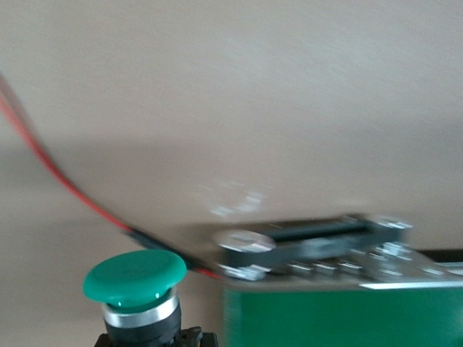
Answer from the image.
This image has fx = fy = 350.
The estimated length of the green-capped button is 4 centimetres.
